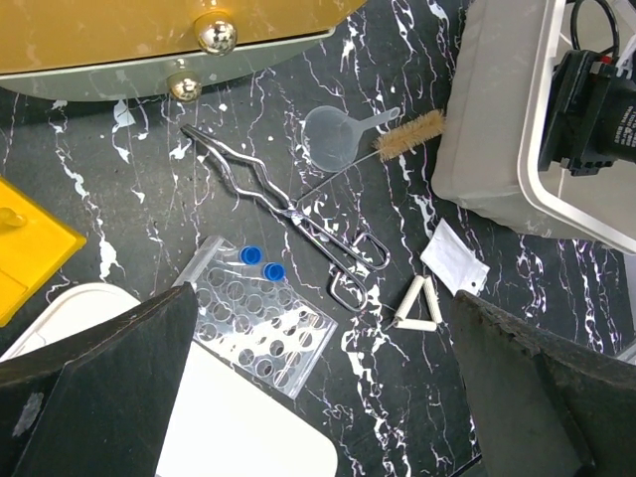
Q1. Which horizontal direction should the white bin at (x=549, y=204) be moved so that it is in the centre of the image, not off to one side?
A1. left

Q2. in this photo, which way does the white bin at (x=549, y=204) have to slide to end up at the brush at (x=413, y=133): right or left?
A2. left

